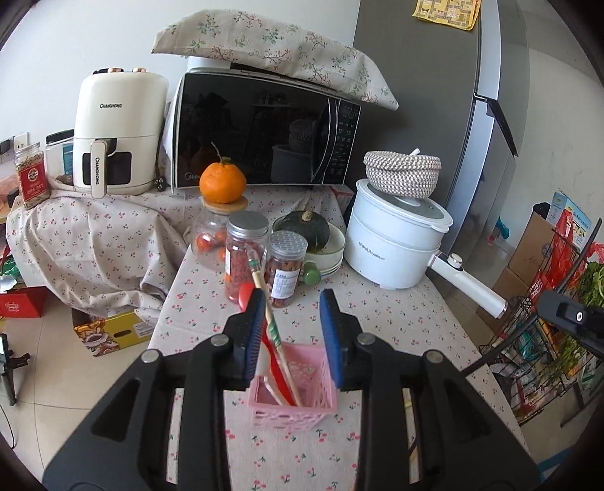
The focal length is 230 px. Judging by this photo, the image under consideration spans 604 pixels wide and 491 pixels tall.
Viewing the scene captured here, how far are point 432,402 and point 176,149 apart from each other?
0.490m

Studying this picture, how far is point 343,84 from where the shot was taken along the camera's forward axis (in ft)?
1.485

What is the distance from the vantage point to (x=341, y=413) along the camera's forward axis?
231 millimetres

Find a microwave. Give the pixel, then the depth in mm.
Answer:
(264, 128), 463 mm

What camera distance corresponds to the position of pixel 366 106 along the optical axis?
2.340ft

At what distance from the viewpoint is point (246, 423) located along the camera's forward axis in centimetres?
20.4

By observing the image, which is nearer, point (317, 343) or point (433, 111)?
point (317, 343)

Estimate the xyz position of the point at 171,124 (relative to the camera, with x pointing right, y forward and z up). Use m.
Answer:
(-0.249, 0.392, 0.233)

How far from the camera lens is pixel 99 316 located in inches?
16.71

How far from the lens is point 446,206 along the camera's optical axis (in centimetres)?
53.8

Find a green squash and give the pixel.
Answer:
(308, 230)

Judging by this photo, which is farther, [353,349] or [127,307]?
[127,307]

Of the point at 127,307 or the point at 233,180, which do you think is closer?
the point at 233,180

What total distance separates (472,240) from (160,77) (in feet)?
3.581

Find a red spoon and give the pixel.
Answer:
(279,378)

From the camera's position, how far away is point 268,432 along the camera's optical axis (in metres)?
0.198

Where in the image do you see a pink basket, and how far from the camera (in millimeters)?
(295, 412), 155 millimeters

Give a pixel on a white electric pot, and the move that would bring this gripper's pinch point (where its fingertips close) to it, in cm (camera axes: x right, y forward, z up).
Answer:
(396, 238), offset (19.8, 27.4, 3.3)

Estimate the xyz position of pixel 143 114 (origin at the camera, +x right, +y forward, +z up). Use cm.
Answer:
(-32.1, 37.5, 26.5)

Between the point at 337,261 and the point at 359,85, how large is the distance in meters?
0.430

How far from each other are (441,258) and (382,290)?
0.147m

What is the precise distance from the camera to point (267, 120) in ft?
1.492
